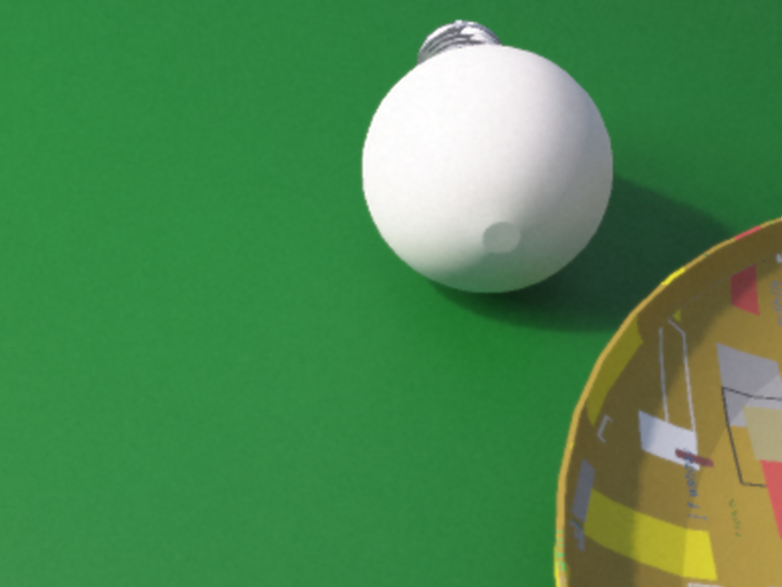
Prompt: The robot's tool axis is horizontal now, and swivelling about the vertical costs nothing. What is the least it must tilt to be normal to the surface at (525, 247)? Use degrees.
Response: 6 deg

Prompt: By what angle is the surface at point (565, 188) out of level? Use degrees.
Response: 71 deg

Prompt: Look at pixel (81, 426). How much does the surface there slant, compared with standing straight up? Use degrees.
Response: 90 deg

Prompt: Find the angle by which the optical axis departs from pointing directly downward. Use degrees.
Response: 53 deg

